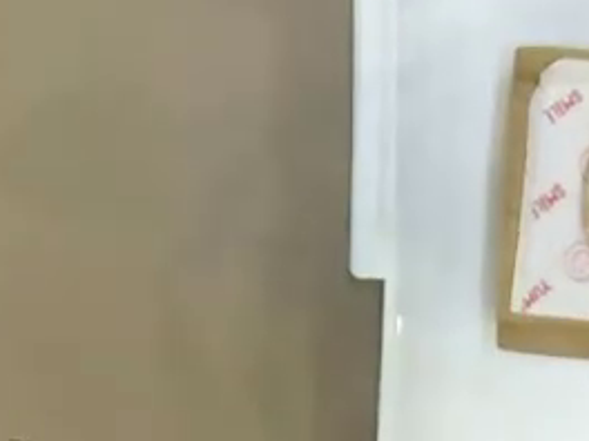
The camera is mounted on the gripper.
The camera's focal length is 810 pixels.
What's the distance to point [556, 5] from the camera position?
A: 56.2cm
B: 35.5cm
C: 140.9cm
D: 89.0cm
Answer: B
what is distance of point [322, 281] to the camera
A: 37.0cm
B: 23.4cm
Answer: A
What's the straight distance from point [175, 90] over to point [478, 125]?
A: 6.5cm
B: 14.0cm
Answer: B
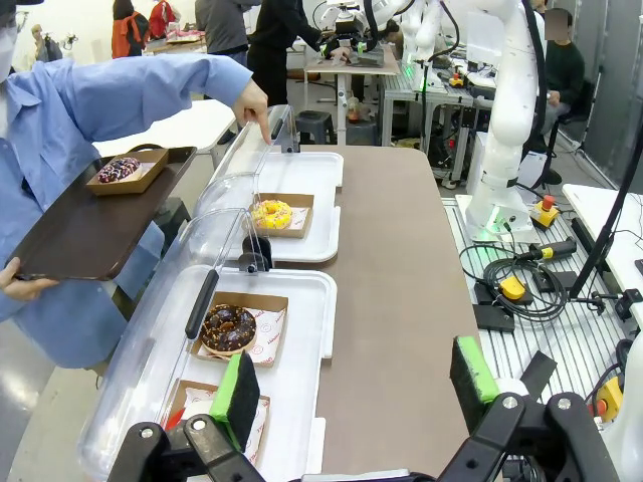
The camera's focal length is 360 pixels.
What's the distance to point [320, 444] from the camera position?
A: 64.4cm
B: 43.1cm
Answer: B
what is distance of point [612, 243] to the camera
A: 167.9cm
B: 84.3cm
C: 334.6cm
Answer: B
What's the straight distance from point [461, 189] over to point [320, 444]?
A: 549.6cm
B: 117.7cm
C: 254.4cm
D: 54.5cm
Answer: C
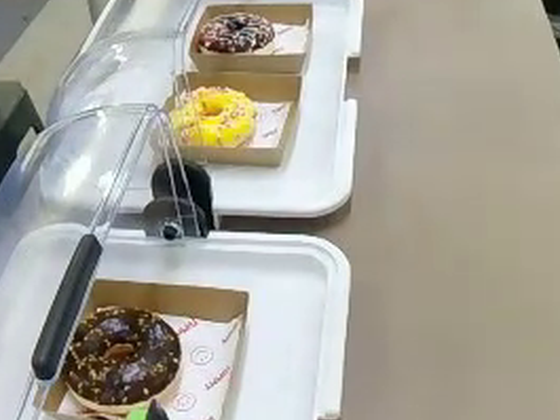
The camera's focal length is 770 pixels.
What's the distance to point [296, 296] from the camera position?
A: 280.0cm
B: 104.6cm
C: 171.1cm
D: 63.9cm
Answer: D
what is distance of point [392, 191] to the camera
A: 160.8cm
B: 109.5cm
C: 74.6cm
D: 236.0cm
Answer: C
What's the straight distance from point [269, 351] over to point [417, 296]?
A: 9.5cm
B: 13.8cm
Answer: B
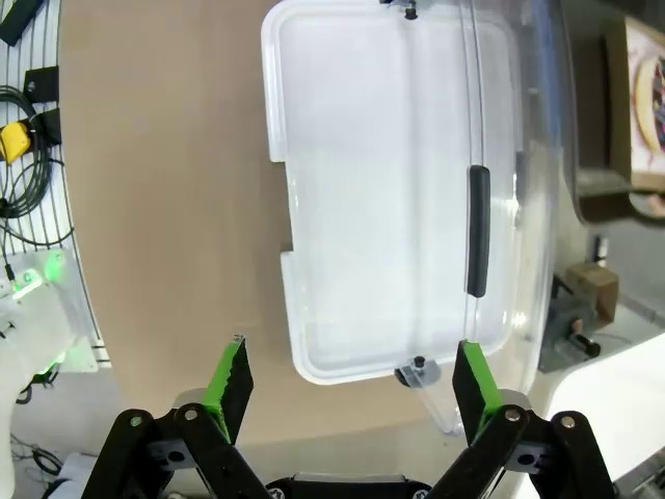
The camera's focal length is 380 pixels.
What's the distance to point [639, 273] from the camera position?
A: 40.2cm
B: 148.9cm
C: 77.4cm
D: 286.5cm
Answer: B
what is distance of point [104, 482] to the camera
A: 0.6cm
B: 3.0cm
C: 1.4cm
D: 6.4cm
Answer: D
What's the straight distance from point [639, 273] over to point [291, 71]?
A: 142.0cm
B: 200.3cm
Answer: B
